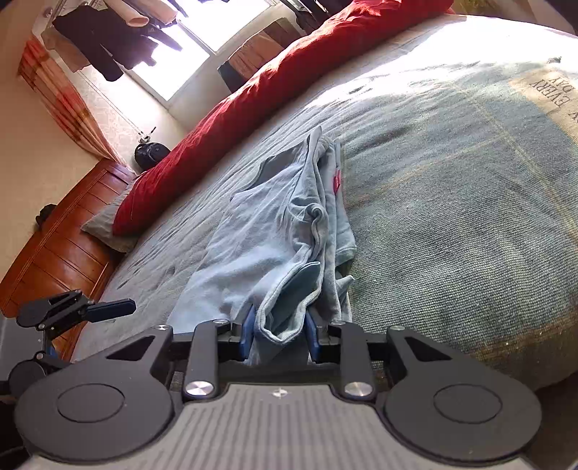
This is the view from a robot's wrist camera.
The depth at the spot at 181,441 is 3.9 centimetres.
Of the two, the spot at 219,165 and the spot at 476,107, the farther is the spot at 219,165.
Of the spot at 186,187 and the spot at 272,252, the camera is farther from the spot at 186,187.
The estimated depth of the spot at 389,125 from the camera is 23.5 centimetres.
